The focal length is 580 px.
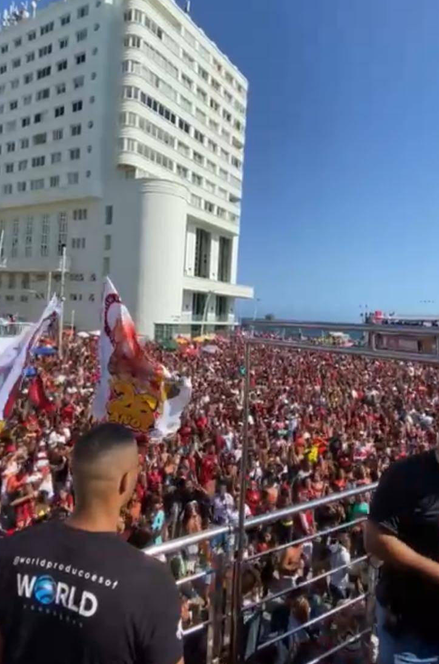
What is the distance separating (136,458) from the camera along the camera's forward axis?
1888 millimetres

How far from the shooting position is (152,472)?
30.2ft

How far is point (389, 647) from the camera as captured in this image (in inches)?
96.5

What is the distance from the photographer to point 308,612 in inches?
174

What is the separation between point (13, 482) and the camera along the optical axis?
26.1 feet

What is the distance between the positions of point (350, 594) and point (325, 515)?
5.36 ft

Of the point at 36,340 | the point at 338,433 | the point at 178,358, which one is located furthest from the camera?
the point at 178,358

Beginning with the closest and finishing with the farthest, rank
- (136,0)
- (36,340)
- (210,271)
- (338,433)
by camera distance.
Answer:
(36,340) → (338,433) → (136,0) → (210,271)

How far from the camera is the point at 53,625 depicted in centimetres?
159

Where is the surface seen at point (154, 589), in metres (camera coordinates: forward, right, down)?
(1.58, -0.17, 0.70)

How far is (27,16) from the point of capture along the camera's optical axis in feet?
200

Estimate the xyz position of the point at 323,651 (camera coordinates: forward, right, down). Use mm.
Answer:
(3717, 656, 2026)

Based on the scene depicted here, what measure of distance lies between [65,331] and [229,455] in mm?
30462

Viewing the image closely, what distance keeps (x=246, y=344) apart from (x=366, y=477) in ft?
19.8

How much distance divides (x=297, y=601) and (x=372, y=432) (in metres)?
7.12

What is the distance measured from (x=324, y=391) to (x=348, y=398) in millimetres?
501

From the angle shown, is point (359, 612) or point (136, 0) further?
point (136, 0)

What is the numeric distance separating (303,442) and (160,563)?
31.0ft

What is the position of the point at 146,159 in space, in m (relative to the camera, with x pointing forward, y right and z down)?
(53.51, -6.71, -15.91)

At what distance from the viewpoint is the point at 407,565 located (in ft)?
7.36

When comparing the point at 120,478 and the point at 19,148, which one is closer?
the point at 120,478

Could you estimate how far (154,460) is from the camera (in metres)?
10.0
